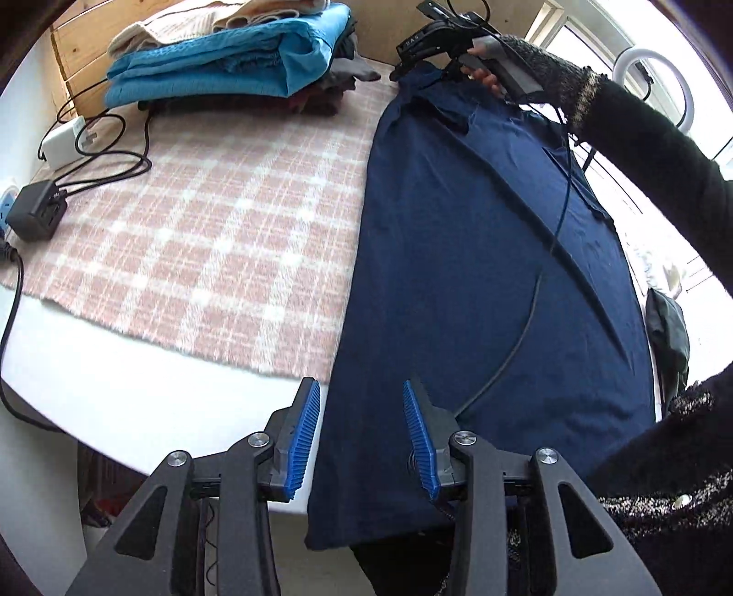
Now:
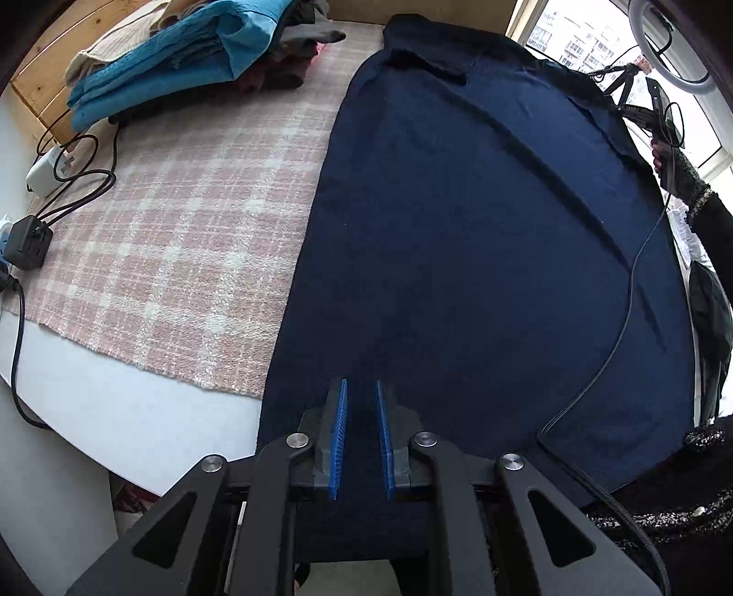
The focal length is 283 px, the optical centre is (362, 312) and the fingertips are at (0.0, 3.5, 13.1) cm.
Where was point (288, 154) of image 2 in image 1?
[331, 175]
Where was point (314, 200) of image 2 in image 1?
[361, 220]
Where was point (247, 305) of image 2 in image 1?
[305, 300]
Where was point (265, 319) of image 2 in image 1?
[323, 313]
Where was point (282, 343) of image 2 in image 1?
[345, 336]
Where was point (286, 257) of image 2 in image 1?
[338, 263]
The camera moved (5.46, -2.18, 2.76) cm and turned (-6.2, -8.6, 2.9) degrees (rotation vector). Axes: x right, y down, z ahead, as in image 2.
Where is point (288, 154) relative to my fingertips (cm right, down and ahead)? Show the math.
In image 1: (331, 175)
Lens distortion: too large to triangulate
Depth by eye ≈ 18.1 cm
Right of the camera ≈ -5.5 cm
Down from the camera ≈ -11.7 cm
Offset = (right, down, depth) - fingertips = (-5.5, -11.7, 18.1) - (0.0, 3.5, 13.1) = (-5.5, -15.2, 5.0) cm
Is that point where the fingertips would close? no
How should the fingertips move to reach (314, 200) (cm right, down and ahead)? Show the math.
In image 1: (361, 220)
Lens distortion: small
With the camera's turn undone = (361, 220) rotated by (6.2, 8.6, -2.9) degrees = (399, 183)
Shift in x = 399 - 314 = 85 px
Pixels from centre = 399 - 362 = 37 px
Depth = (focal length × move right - pixels from centre × move ahead) / shift = (283 × 5.46 - 37 × 2.76) / 85 = (1545.18 - 102.12) / 85 = 1443.06 / 85 = 17.0 cm
Right of the camera ≈ -3.1 cm
Down from the camera ≈ -7.2 cm
Offset = (right, down, depth) - fingertips = (-3.1, -7.2, 17.0) - (0.0, 3.5, 13.1) = (-3.1, -10.7, 3.9) cm
Is that point where the fingertips would close? no
